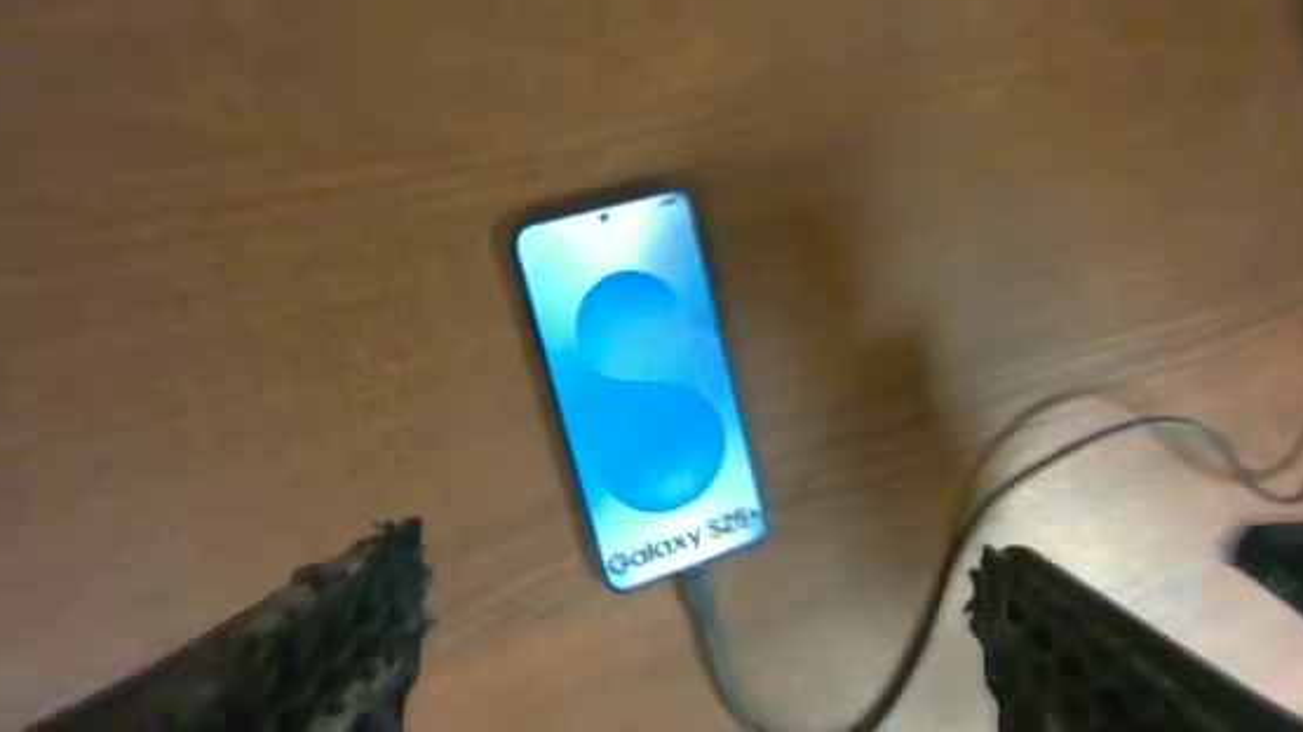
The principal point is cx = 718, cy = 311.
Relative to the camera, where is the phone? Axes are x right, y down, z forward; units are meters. (-0.041, -0.019, 0.307)
